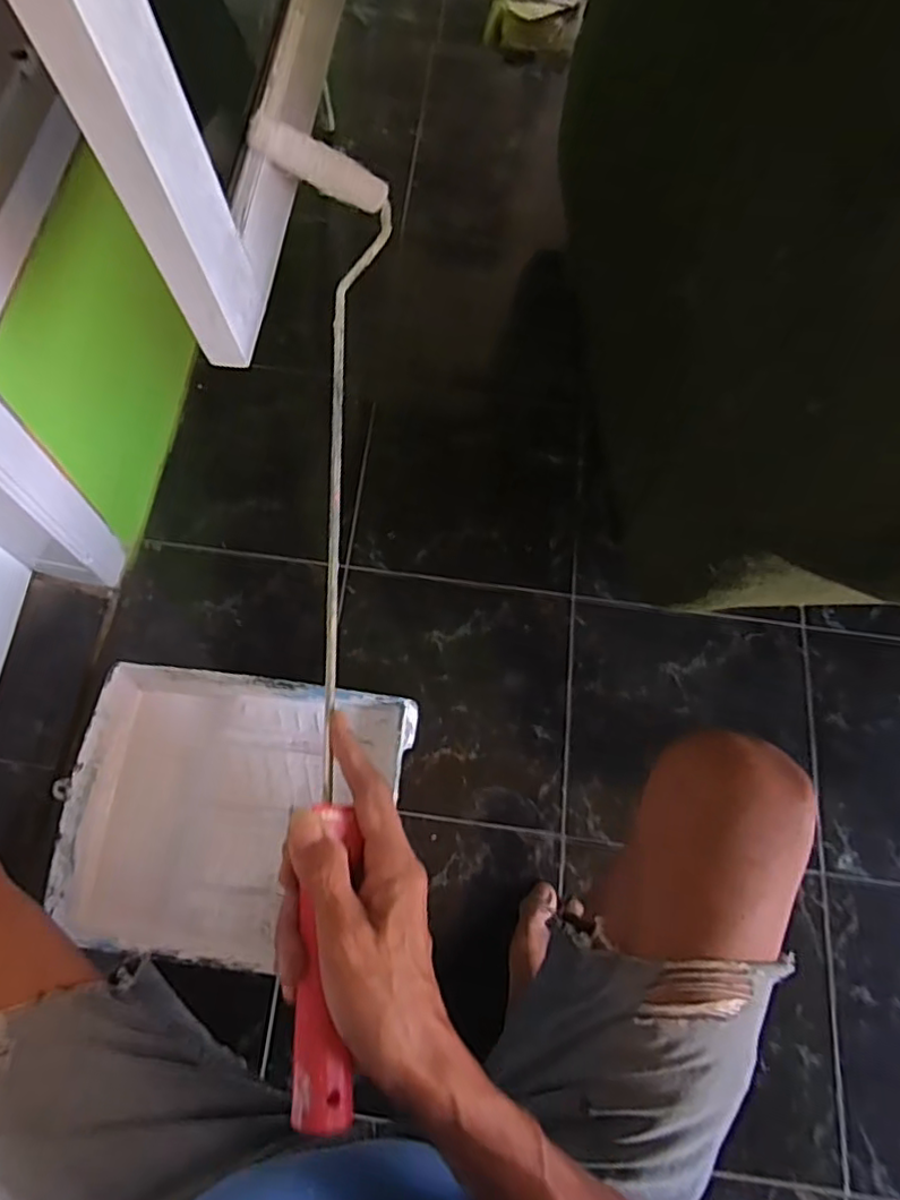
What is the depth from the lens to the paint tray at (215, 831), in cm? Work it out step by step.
Opposite edges: (80, 746), (398, 793)
Real size parallel to the image plane ≈ 36.1 cm
Size in pixels = sqrt((398 - 80)^2 + (793 - 746)^2) = 321 px
Focal length ≈ 670 px
Depth = focal length * real size / size in pixels = 670 * 36.1 / 321 = 75.3 cm
